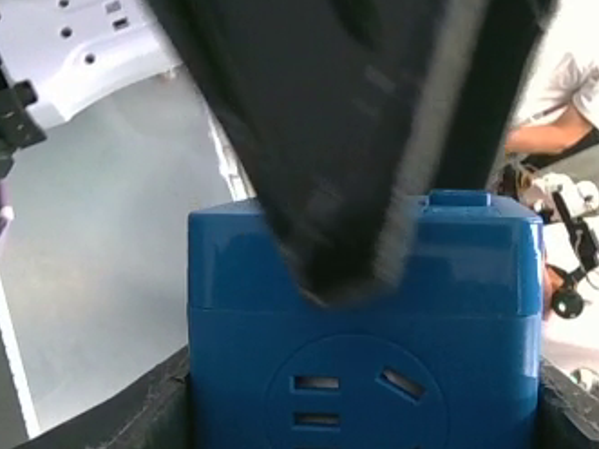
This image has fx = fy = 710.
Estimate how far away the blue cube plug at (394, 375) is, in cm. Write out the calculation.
Real size ≈ 5.7 cm
Edge pixels: (190, 375), (536, 375)
Size in the image = 536 − 190 = 346 px
Depth = focal length × real size ÷ size in the image = 710 × 5.7 ÷ 346 = 11.7 cm
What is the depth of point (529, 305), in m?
0.113
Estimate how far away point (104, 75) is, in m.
0.405
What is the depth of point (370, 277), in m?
0.098
